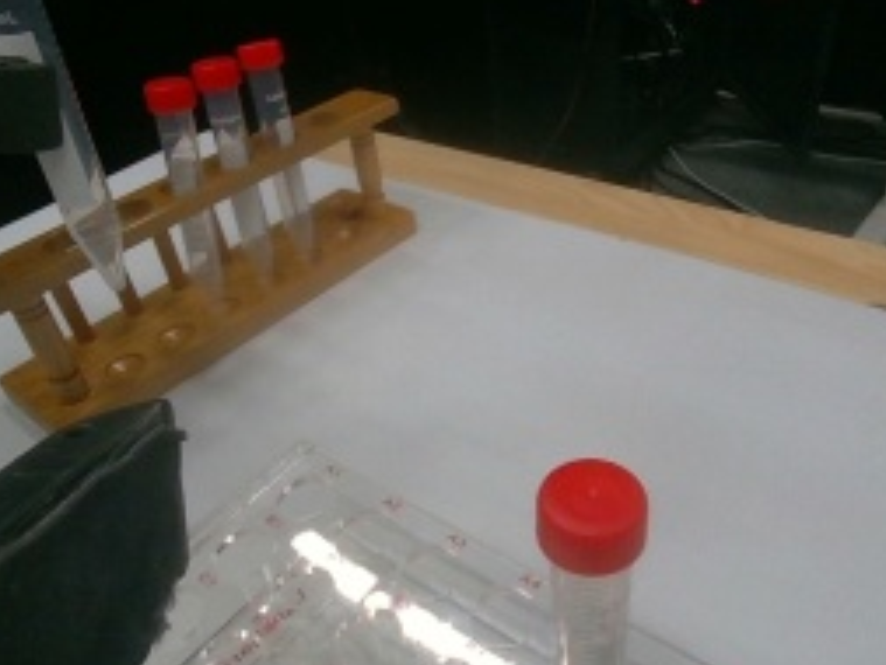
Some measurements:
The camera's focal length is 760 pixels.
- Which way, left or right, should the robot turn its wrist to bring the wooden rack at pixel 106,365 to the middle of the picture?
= left
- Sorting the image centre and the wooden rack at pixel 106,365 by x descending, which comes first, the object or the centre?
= the centre
